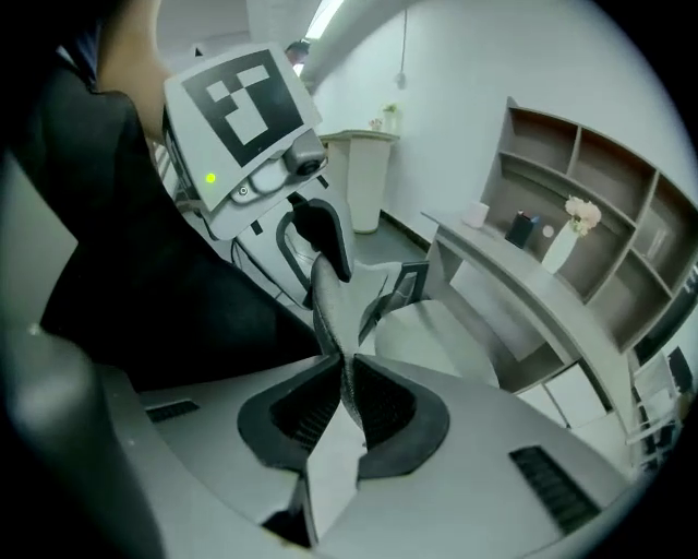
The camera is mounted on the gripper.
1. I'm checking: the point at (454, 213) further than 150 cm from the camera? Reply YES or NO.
NO
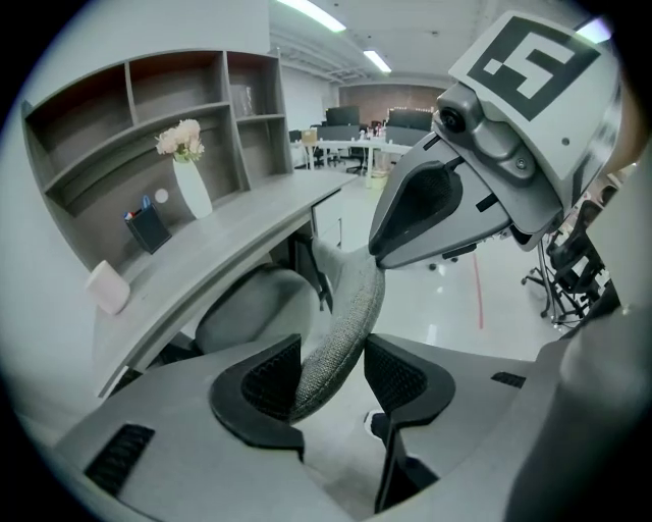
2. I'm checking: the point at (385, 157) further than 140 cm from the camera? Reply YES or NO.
YES
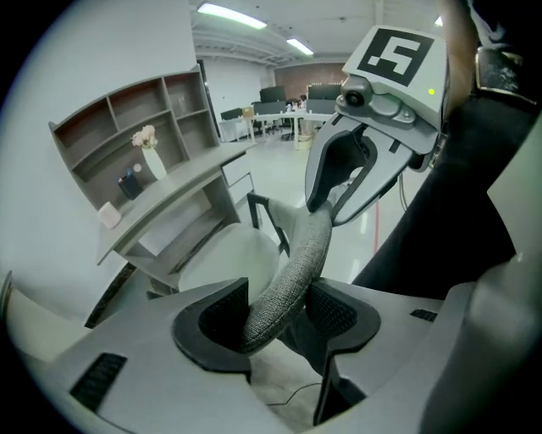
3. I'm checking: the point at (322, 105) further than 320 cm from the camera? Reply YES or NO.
NO
